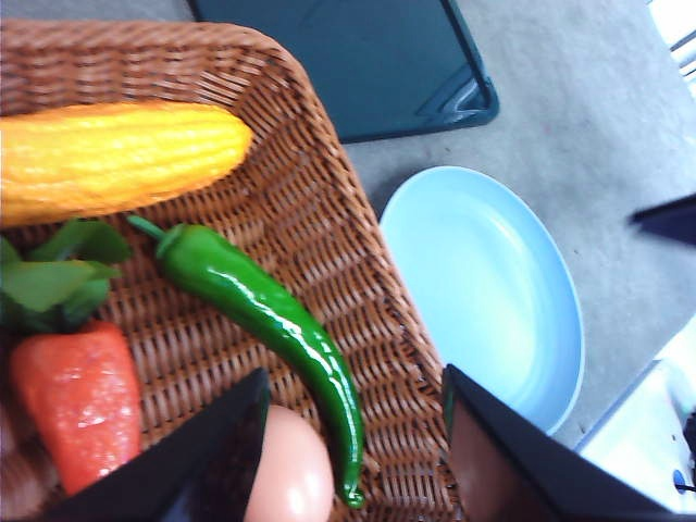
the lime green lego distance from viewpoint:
Not in frame
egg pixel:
(288, 469)
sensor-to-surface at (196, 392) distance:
24 cm
